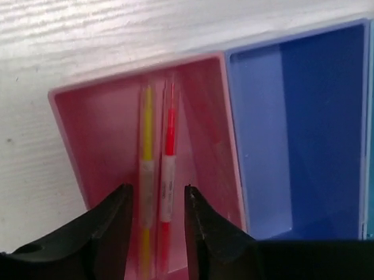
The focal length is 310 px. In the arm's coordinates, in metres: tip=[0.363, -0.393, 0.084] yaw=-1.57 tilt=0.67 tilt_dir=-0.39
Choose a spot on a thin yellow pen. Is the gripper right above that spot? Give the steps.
Thin yellow pen: pixel (148, 147)
Spot straight below the gripper: (133, 159)
Error right in the image ≈ 0.008 m
Error up in the image ≈ 0.008 m
Image right, in the arm's axes = (cos(yaw), sin(yaw)) = (cos(-1.57), sin(-1.57)) = (0.001, -1.000)
Image up, in the arm's axes = (-sin(yaw), cos(yaw)) = (1.000, 0.001)
Move = error right × image right + error up × image up = 0.008 × (0.001, -1.000) + 0.008 × (1.000, 0.001) = (0.008, -0.008) m
New position = tip + move = (0.363, -0.393) + (0.008, -0.008) = (0.371, -0.401) m
Length of the move = √(0.008² + (-0.008)²) = 0.011 m
Lined up (within 0.02 m)? 0.011 < 0.02, so yes
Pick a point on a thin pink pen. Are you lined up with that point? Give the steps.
Thin pink pen: pixel (170, 143)
Spot straight below the gripper: (133, 159)
Error right in the image ≈ 0.023 m
Error up in the image ≈ 0.011 m
Image right, in the arm's axes = (cos(yaw), sin(yaw)) = (cos(-1.57), sin(-1.57)) = (0.001, -1.000)
Image up, in the arm's axes = (-sin(yaw), cos(yaw)) = (1.000, 0.001)
Move = error right × image right + error up × image up = 0.023 × (0.001, -1.000) + 0.011 × (1.000, 0.001) = (0.011, -0.023) m
New position = tip + move = (0.363, -0.393) + (0.011, -0.023) = (0.374, -0.416) m
Length of the move = √(0.011² + (-0.023)²) = 0.025 m
Lined up (within 0.02 m)? 0.025 ≥ 0.02, so no
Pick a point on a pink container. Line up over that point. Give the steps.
Pink container: pixel (79, 147)
Spot straight below the gripper: (133, 159)
Error right in the image ≈ -0.034 m
Error up in the image ≈ 0.010 m
Image right, in the arm's axes = (cos(yaw), sin(yaw)) = (cos(-1.57), sin(-1.57)) = (0.001, -1.000)
Image up, in the arm's axes = (-sin(yaw), cos(yaw)) = (1.000, 0.001)
Move = error right × image right + error up × image up = -0.034 × (0.001, -1.000) + 0.010 × (1.000, 0.001) = (0.010, 0.034) m
New position = tip + move = (0.363, -0.393) + (0.010, 0.034) = (0.373, -0.359) m
Length of the move = √(0.010² + 0.034²) = 0.035 m
Lined up before moving (within 0.02 m)? 0.035 ≥ 0.02, so no
